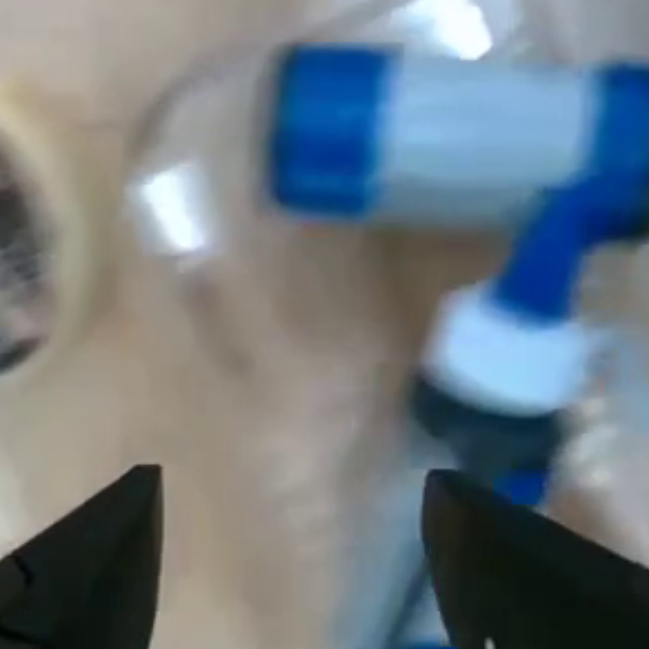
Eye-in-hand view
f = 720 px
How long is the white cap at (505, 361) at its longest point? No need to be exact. approx. 3 cm
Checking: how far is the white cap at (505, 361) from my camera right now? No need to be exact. approx. 13 cm
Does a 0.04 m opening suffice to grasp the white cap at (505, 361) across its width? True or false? true
